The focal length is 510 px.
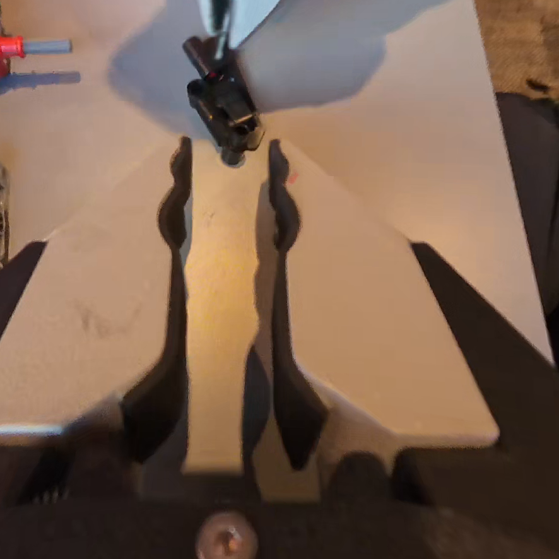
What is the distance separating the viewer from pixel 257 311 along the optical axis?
161 mm

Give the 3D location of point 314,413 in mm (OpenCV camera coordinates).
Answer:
(4, 17, 75)

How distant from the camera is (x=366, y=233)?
9.9 cm

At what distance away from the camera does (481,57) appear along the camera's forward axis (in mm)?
194

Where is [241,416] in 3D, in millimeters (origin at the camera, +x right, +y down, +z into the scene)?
(-12, 37, 155)

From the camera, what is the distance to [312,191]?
4.23 inches

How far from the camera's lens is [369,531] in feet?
0.188

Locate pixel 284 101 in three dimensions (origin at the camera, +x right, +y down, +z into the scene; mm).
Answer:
(1, -65, 176)

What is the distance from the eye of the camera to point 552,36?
106.3 cm

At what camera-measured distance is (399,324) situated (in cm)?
8.3

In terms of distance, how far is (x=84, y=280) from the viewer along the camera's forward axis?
8.5 centimetres

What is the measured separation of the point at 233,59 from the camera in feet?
0.575
